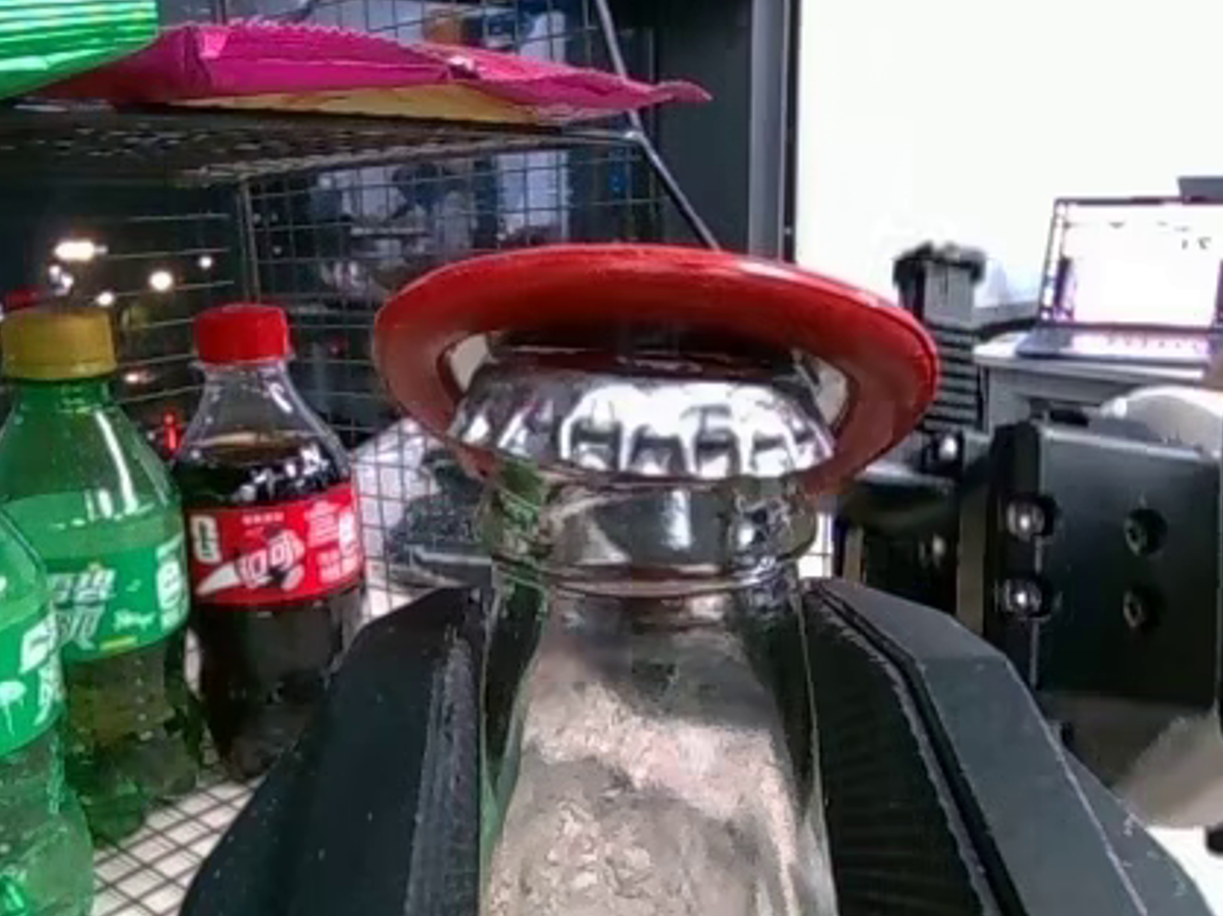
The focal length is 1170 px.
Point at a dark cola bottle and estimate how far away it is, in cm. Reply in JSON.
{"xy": [261, 469], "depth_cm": 36.9}
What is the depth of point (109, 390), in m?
0.35
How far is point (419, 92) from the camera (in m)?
0.25
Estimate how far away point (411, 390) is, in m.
0.10
